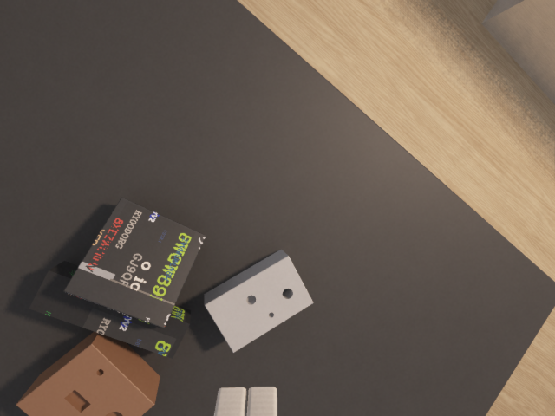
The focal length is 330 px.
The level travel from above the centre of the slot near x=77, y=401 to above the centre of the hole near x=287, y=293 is 0.19 meters.
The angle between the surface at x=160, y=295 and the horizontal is 26°.
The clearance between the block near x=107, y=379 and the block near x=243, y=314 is 0.07 meters.
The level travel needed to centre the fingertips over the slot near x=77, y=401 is 0.15 meters.
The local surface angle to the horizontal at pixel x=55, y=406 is 0°.
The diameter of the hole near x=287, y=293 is 0.01 meters.
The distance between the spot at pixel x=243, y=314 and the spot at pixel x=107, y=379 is 0.12 meters.
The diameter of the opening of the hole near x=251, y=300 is 0.01 meters.
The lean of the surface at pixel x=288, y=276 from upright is 90°.
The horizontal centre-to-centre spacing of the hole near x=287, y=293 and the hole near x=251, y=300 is 0.03 meters.
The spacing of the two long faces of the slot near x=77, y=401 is 0.01 meters.
